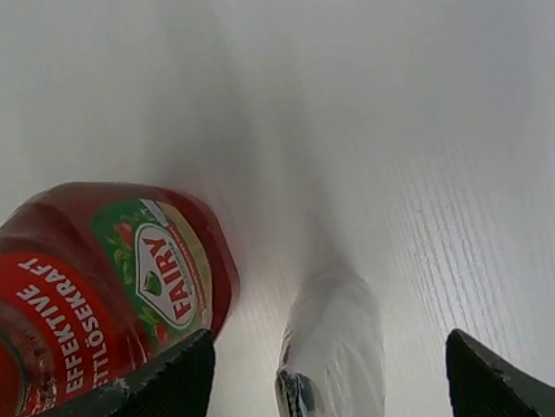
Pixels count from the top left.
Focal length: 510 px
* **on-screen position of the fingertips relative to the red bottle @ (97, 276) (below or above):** Below.
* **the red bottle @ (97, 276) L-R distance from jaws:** Left: 7 centimetres.
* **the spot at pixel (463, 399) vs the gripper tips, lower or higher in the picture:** Lower.
